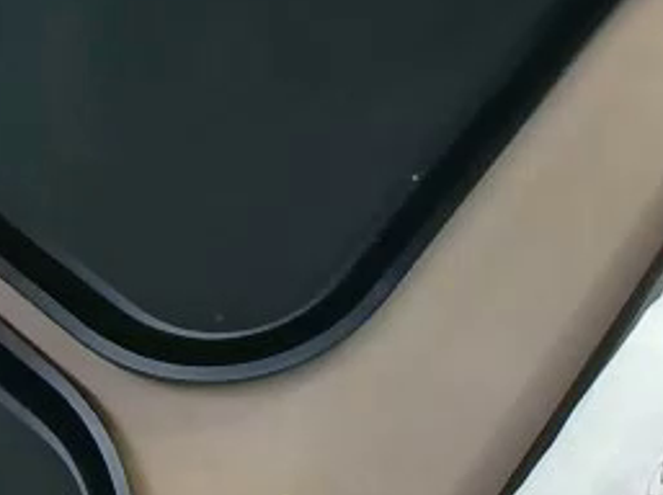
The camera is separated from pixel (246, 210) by 26 centimeters.
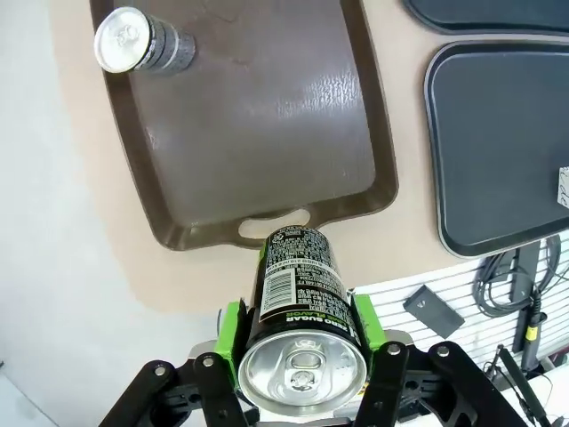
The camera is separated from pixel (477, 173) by 34 centimeters.
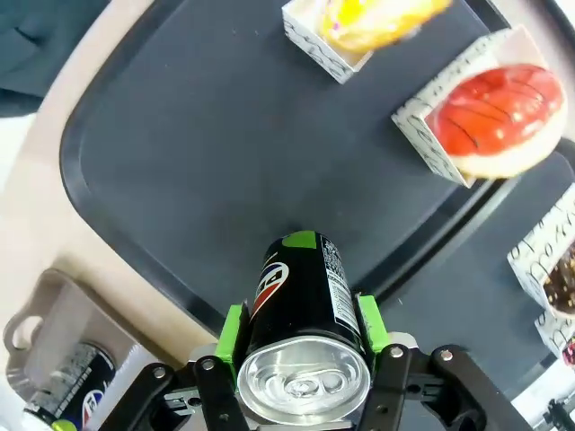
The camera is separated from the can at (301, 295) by 12 centimeters.
